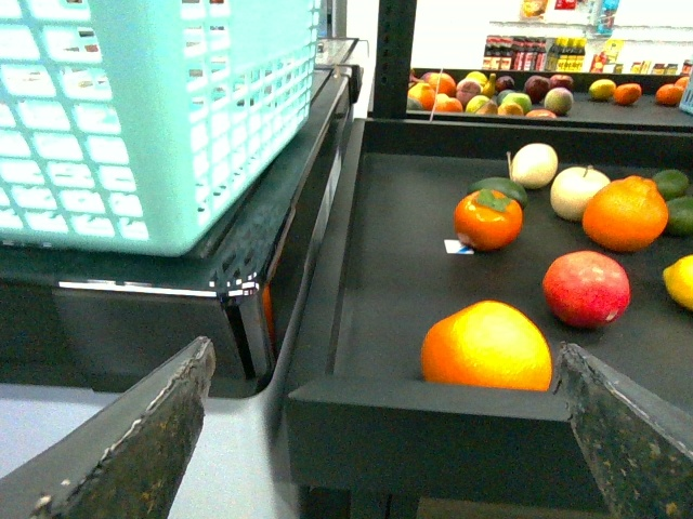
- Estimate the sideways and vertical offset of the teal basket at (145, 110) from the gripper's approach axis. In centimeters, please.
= 8.5 to the left, 3.8 up
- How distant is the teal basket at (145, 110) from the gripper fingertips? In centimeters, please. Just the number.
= 13.1
